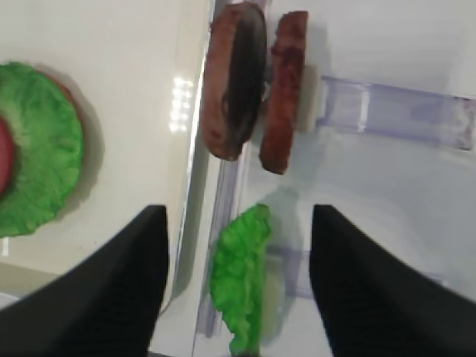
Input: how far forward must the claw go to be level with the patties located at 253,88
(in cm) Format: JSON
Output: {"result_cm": 13.9}
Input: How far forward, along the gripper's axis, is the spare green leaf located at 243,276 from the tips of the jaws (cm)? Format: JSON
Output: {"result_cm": 12.4}
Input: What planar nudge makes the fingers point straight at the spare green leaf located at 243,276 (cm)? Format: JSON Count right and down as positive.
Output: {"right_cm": 0.3, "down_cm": 11.7}
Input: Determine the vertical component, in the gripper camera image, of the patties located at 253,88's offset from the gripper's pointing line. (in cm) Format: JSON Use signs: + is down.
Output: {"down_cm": -1.1}
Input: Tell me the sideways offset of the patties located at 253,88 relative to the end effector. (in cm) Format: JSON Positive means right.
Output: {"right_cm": 0.9}
